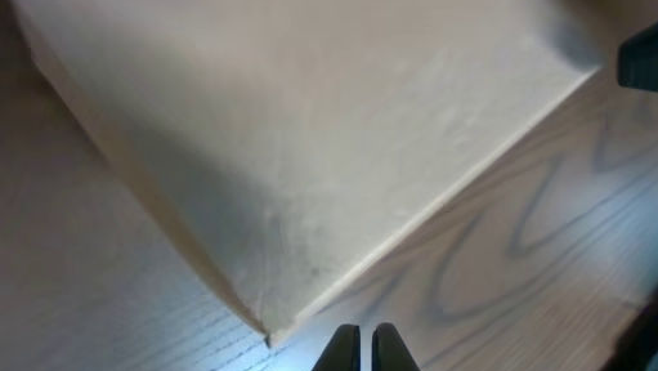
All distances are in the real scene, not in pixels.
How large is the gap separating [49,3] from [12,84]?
10.7 centimetres

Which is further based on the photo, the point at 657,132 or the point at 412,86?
the point at 657,132

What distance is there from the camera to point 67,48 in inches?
5.51

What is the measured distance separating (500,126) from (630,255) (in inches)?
13.50

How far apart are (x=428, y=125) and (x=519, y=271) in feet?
0.774

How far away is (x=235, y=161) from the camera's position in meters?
0.142

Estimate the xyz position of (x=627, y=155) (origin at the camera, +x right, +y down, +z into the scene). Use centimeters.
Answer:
(31.0, -3.2, 40.8)

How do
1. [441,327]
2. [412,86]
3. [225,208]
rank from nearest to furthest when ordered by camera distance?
1. [225,208]
2. [412,86]
3. [441,327]

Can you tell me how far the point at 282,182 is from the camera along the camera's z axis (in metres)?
0.143

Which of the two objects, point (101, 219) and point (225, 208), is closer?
point (225, 208)

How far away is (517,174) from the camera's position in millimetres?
346

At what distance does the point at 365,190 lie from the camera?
0.489 feet

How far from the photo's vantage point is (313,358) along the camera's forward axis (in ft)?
0.875

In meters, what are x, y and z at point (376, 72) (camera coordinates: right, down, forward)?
(0.019, -0.043, 0.161)

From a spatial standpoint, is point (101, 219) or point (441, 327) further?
point (441, 327)

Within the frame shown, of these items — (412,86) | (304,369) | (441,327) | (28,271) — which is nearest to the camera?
(412,86)

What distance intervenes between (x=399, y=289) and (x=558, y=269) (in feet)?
0.544

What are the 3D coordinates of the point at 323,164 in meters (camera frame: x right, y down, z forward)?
(-0.001, -0.007, 0.148)

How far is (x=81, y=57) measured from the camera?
5.52 inches

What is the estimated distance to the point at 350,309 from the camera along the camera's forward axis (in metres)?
0.279

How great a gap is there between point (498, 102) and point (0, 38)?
0.797 feet

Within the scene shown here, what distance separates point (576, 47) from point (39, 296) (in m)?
0.289

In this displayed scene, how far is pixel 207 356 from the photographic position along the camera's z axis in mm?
244
